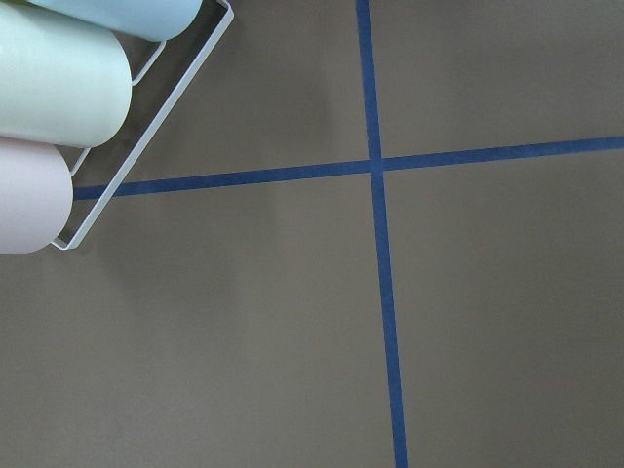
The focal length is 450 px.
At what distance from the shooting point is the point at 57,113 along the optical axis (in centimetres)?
23.8

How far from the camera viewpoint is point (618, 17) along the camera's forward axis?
344 millimetres

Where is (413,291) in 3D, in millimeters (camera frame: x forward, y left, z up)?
(360, -80, -43)

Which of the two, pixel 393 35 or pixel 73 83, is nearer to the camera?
pixel 73 83

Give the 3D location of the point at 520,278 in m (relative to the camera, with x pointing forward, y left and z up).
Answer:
(0.358, -0.164, -0.033)

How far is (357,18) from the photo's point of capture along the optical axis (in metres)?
0.35

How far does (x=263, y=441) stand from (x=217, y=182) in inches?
8.36

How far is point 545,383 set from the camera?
36.3 centimetres

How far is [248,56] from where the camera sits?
1.149 feet

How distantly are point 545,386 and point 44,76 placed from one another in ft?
1.32

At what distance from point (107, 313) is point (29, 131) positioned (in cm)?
17.4

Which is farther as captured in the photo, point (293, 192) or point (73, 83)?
point (293, 192)

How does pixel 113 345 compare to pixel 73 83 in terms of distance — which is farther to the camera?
pixel 113 345

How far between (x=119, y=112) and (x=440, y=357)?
29.0 cm

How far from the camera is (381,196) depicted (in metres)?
0.36

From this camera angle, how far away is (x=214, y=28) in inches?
13.65

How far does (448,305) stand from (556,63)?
0.20 m

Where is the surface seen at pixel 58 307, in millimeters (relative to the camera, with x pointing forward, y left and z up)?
(365, 204, -57)

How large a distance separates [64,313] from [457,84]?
0.36 m

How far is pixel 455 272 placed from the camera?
1.176ft

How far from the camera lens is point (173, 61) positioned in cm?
34.9
